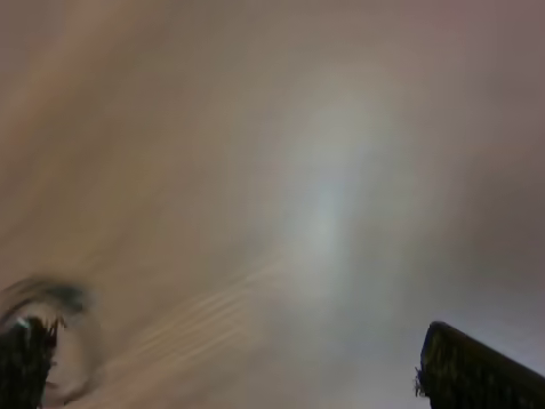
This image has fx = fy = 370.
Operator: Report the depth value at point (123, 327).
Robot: 0.411m
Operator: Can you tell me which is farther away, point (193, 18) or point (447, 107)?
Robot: point (193, 18)
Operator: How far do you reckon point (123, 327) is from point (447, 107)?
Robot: 0.391m
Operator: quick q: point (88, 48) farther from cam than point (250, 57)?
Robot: yep
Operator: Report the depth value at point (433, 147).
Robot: 0.308m
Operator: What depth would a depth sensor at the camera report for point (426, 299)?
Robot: 0.314m
